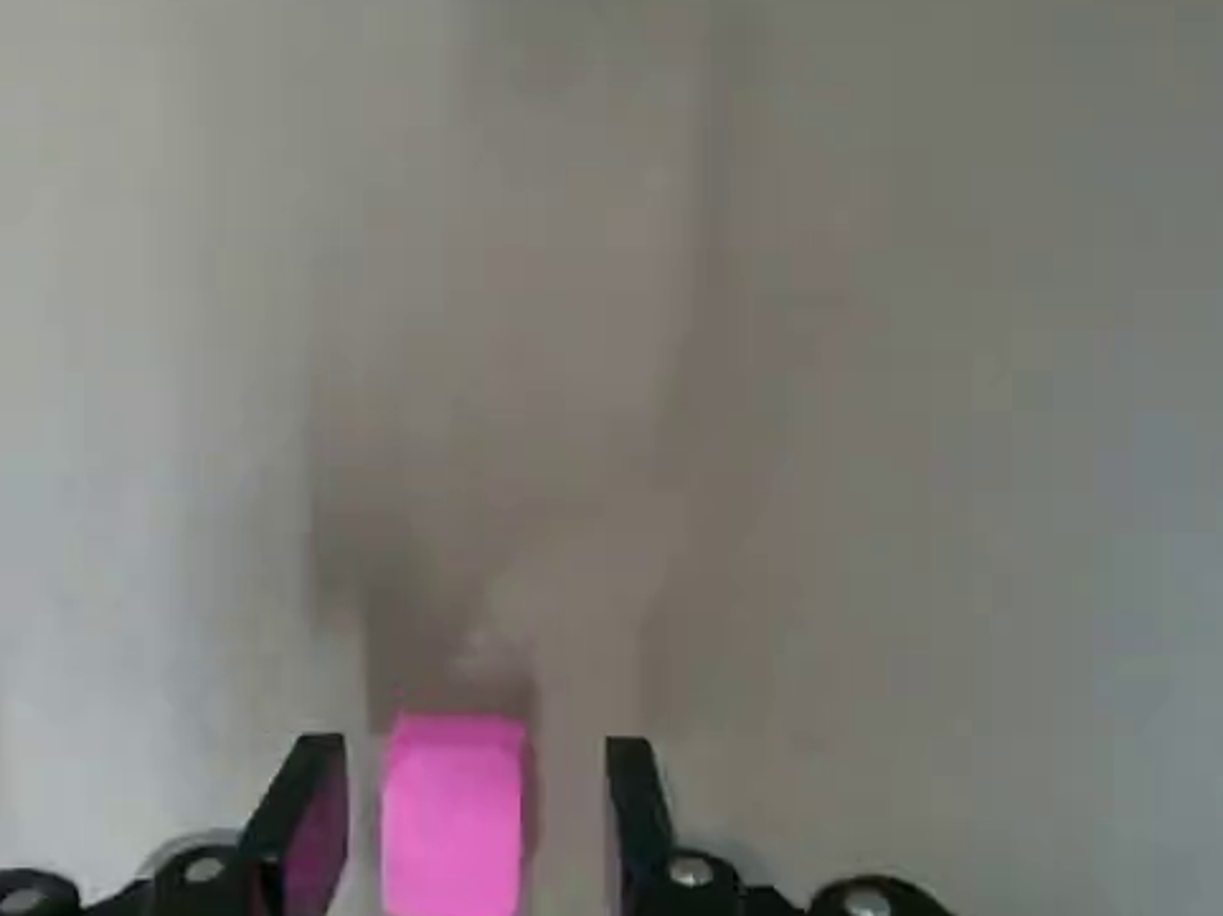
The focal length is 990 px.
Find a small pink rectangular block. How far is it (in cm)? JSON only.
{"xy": [450, 820], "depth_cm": 16.6}
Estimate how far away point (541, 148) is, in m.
0.16
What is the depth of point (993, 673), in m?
0.17
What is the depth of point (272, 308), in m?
0.16
